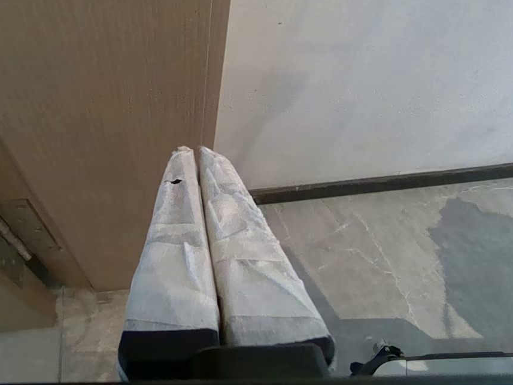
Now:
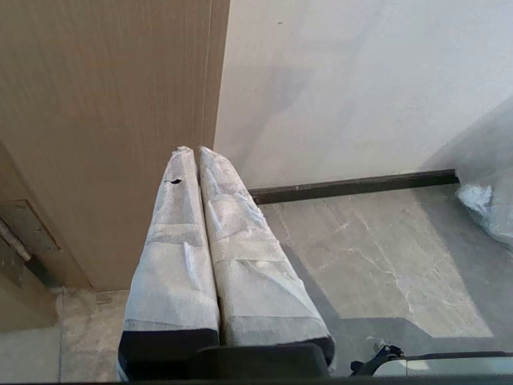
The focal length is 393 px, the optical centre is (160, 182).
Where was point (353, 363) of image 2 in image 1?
[353, 364]
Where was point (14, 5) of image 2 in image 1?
[15, 5]
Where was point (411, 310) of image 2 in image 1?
[410, 310]
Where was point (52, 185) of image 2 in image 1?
[53, 185]
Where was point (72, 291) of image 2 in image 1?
[73, 291]
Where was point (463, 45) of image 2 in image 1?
[462, 46]
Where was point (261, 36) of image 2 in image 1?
[261, 36]
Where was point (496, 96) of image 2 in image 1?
[495, 96]
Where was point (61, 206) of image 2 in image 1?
[62, 206]
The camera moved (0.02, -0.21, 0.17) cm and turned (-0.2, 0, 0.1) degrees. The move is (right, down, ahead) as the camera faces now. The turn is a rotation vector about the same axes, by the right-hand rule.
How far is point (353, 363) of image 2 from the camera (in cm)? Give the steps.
In image 1: (353, 364)
Lens distortion: small
Without the rotation = (353, 364) rotated by (0.2, 0, -0.1) degrees = (353, 362)
Disparity in y = 362 - 363 = -1 px, too small to triangulate
Depth by eye: about 64.3 cm
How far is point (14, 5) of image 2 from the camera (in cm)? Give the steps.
In image 1: (15, 5)
Lens distortion: small
Without the rotation = (15, 5) rotated by (0.2, 0, -0.1) degrees = (14, 4)
Disparity in y = 4 - 5 = -1 px, too small to triangulate
Depth by eye: about 24.0 cm
